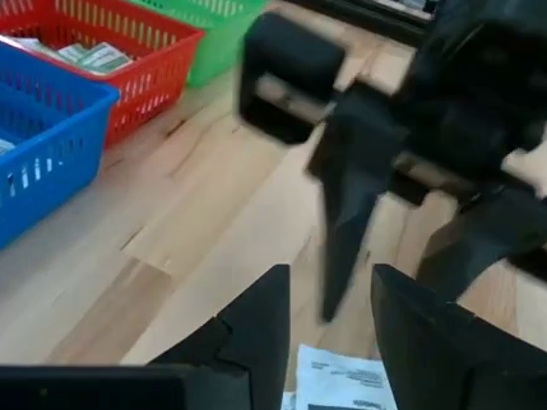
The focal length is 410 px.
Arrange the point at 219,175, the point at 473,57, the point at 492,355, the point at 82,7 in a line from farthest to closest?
1. the point at 82,7
2. the point at 219,175
3. the point at 473,57
4. the point at 492,355

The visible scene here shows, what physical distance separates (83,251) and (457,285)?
0.178 meters

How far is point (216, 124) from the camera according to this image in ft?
1.053

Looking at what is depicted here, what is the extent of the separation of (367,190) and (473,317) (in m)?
0.077

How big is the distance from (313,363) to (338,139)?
10.3 cm

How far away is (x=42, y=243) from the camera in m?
0.214

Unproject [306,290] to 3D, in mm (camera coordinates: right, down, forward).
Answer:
(18, 46, 221)

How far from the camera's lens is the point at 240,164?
290 mm

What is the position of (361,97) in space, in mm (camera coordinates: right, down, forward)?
(35, -42, 161)

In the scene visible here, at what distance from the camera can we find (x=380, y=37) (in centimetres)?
54.1

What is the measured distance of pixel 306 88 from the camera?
160 millimetres

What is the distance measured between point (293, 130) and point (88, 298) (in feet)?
0.404

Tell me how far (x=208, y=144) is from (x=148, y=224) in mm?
88

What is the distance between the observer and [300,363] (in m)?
0.187

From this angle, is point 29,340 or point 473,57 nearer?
point 473,57

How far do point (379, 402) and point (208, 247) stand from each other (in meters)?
0.117

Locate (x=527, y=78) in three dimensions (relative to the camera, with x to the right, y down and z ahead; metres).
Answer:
(0.082, -0.041, 0.129)

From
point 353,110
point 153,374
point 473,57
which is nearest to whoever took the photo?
point 153,374

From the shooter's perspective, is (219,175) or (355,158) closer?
(355,158)

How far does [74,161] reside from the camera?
219 millimetres

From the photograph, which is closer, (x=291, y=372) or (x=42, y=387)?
(x=42, y=387)

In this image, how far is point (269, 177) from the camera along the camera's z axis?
286mm

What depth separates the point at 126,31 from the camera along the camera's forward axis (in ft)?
1.074
